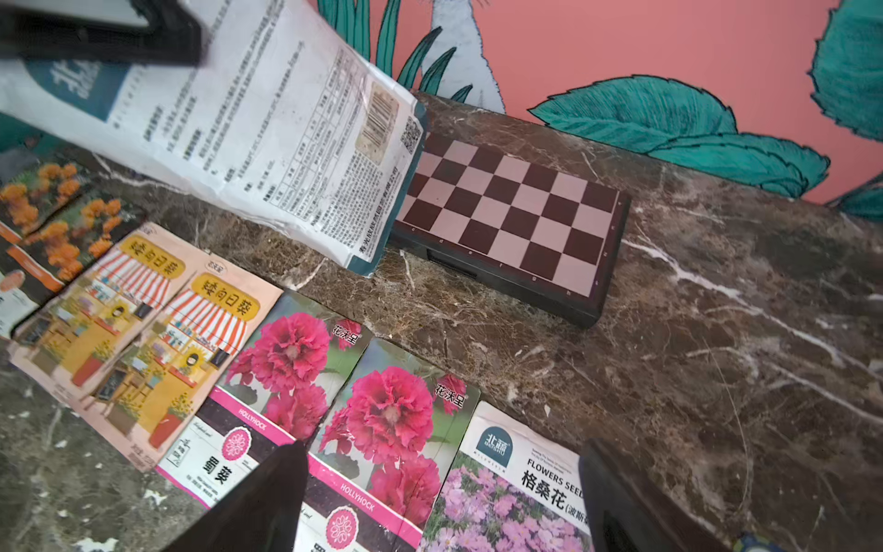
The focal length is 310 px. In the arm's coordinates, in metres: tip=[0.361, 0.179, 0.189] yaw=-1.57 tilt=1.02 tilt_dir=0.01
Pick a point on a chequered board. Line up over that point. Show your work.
Chequered board: pixel (529, 217)
Spot straight below the gripper: (443, 478)
Error right in the picture ≈ 0.088 m
Error up in the picture ≈ 0.212 m
Picture right, in the arm's axes = (cos(yaw), sin(yaw)) = (cos(-1.57), sin(-1.57)) = (0.001, -1.000)
Picture up, in the arm's axes = (-sin(yaw), cos(yaw)) = (1.000, 0.001)
Move = error right * picture right + error up * picture up = 0.088 * (0.001, -1.000) + 0.212 * (1.000, 0.001) = (0.212, -0.088) m
New position = tip + move = (0.361, 0.179) + (0.212, -0.088) = (0.573, 0.091) m
Length of the move = sqrt(0.212^2 + (-0.088)^2) = 0.230 m
Lined up before moving (within 0.02 m)? 0.230 >= 0.02, so no
